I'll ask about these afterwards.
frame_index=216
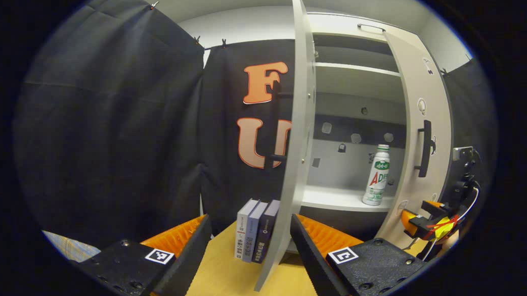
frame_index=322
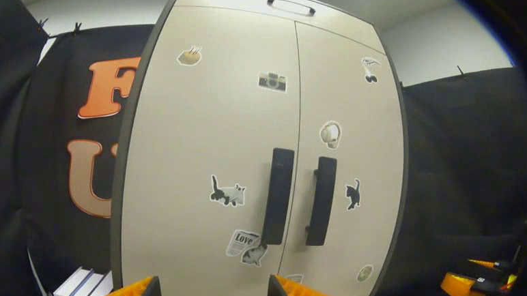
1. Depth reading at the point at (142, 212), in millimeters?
approximately 250 millimeters
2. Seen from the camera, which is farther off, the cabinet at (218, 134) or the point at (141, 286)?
the cabinet at (218, 134)
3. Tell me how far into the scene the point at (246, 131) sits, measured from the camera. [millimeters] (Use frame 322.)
approximately 317 millimeters
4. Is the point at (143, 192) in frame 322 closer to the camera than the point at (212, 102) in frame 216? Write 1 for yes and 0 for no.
1
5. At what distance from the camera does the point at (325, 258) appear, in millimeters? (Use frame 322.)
approximately 322 millimeters
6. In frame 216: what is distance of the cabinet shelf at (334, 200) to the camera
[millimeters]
approximately 440 millimeters
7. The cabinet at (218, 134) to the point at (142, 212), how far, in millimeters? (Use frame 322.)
approximately 163 millimeters
